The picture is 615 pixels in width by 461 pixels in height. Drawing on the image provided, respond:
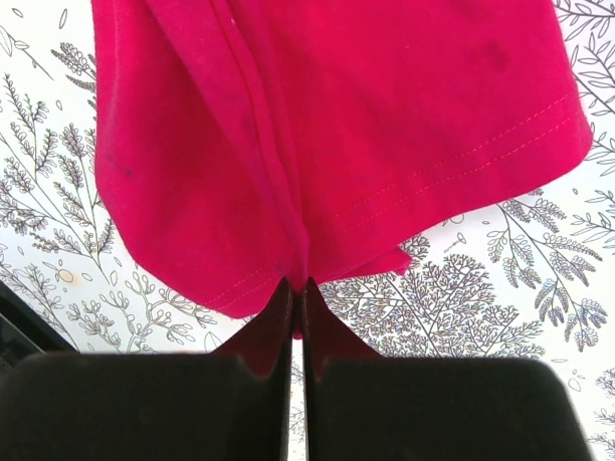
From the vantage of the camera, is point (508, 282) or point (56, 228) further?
point (56, 228)

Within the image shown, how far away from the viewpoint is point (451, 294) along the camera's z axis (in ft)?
0.629

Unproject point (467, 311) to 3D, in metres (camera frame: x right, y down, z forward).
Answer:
(0.079, 0.040, 0.196)

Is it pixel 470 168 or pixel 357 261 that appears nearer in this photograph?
pixel 470 168

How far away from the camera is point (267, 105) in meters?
0.149

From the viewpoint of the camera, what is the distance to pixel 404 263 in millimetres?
182

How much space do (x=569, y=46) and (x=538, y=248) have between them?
0.081 m

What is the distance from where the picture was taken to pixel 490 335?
20.1cm

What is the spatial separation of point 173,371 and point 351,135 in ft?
0.446

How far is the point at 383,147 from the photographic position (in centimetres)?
15.7

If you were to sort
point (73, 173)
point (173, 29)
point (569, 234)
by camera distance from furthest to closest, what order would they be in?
point (73, 173)
point (569, 234)
point (173, 29)

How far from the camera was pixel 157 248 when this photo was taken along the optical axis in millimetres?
176

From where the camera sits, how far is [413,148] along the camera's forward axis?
0.510ft

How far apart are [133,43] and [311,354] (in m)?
0.126

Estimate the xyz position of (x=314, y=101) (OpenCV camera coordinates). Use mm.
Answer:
(2, -49, 151)

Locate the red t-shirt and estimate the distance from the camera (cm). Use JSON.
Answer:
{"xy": [332, 120], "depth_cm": 15.4}

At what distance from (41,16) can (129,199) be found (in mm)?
78

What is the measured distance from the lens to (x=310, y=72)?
0.146 m
